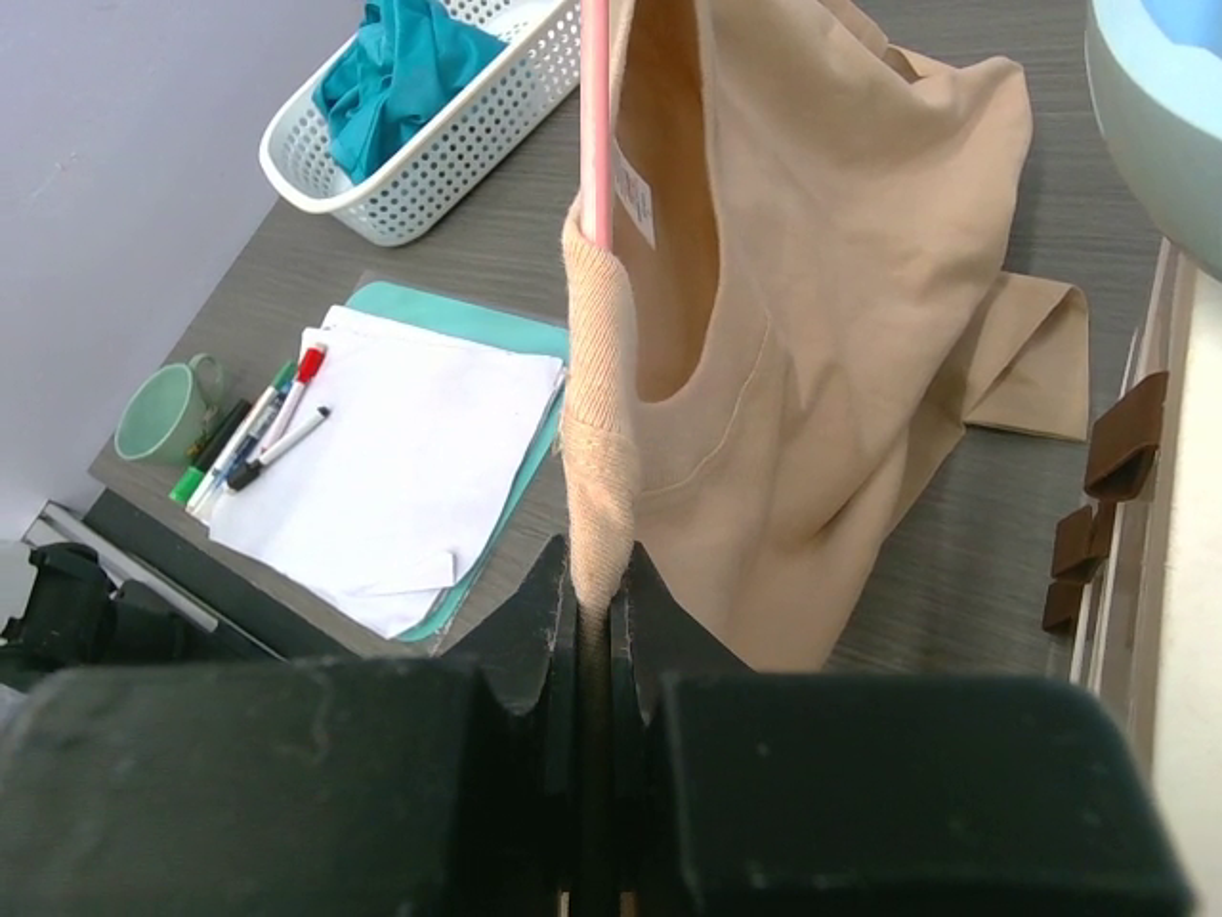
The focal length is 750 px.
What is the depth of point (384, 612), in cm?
50.7
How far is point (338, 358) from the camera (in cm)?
66.1
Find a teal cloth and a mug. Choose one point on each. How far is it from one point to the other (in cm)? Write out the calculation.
Teal cloth: at (413, 56), depth ≈ 61.5 cm
Mug: at (167, 419), depth ≈ 66.9 cm
Difference in the image plane ≈ 38.1 cm
Depth difference = 66.9 − 61.5 = 5.4 cm
Straight-line distance = √(difference in the image plane² + depth difference²) = √(38.1² + 5.4²) = 38.5 cm
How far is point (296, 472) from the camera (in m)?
0.61
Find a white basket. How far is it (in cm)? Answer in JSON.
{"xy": [396, 205], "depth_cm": 64.8}
